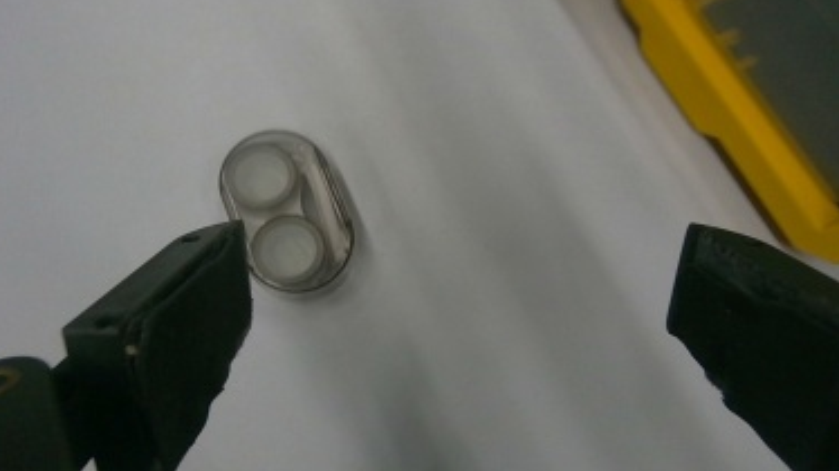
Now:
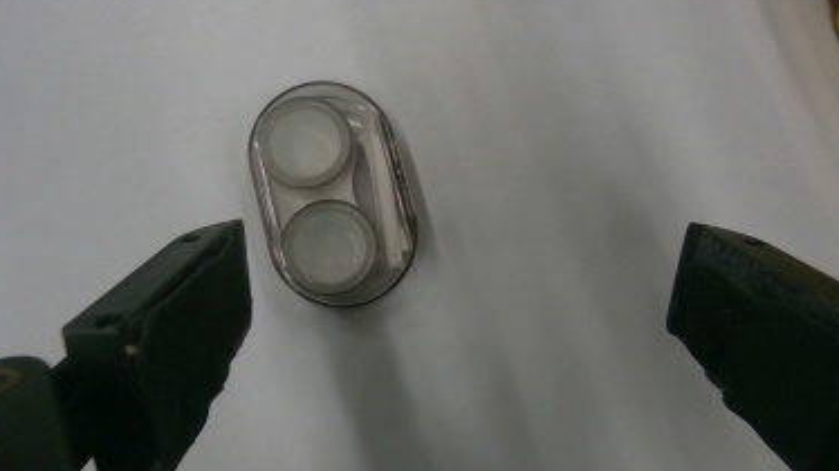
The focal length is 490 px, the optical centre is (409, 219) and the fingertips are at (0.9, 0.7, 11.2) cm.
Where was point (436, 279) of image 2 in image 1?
[373, 267]
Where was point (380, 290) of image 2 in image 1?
[328, 277]
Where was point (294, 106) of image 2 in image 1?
[251, 151]
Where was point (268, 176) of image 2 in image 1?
[235, 202]
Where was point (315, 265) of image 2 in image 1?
[278, 264]
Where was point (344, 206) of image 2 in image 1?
[296, 218]
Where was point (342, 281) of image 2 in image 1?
[299, 274]
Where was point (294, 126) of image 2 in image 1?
[252, 165]
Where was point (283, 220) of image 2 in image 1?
[250, 235]
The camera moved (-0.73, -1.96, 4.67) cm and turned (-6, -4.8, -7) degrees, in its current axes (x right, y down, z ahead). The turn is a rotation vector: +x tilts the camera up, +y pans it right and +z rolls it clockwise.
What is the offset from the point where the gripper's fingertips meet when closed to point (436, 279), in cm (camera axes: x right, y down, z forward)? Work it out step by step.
Match in image 1: (373, 267)
Lens distortion: small
Without the rotation = (373, 267) rotated by (6, 4.8, 7) degrees = (412, 213)
Parallax in y = 213 - 279 = -66 px
Pixels from centre = 213 - 219 = -6 px
Depth = (focal length * move down - pixels from centre * move ahead) / parallax = (490 * (-1.96) - (-6) * 4.67) / (-66) = (-960.4 - (-28.02)) / (-66) = -932.38 / (-66) = 14.1 cm
Right of the camera = (x - centre x) * depth / focal length = (436 - 409) * 14.1 / 490 = 0.8 cm
Down from the camera = (y - centre y) * depth / focal length = (279 - 219) * 14.1 / 490 = 1.7 cm
From the fingertips = (right, down, depth) - fingertips = (0.8, 1.7, 14.1) - (0.9, 0.7, 11.2) = (-0.1, 1.0, 2.9) cm
Between the fingers? no
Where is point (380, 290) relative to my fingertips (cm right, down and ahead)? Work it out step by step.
Match in image 1: (328, 277)
Lens distortion: small
Without the rotation = (328, 277) rotated by (6, 4.8, 7) degrees = (367, 218)
Parallax in y = 218 - 290 = -72 px
Pixels from centre = 218 - 219 = -1 px
Depth = (focal length * move down - pixels from centre * move ahead) / parallax = (490 * (-1.96) - (-1) * 4.67) / (-72) = (-960.4 - (-4.67)) / (-72) = -955.73 / (-72) = 13.3 cm
Right of the camera = (x - centre x) * depth / focal length = (380 - 409) * 13.3 / 490 = -0.8 cm
Down from the camera = (y - centre y) * depth / focal length = (290 - 219) * 13.3 / 490 = 1.9 cm
From the fingertips = (right, down, depth) - fingertips = (-0.8, 1.9, 13.3) - (0.9, 0.7, 11.2) = (-1.7, 1.2, 2.1) cm
Between the fingers? no
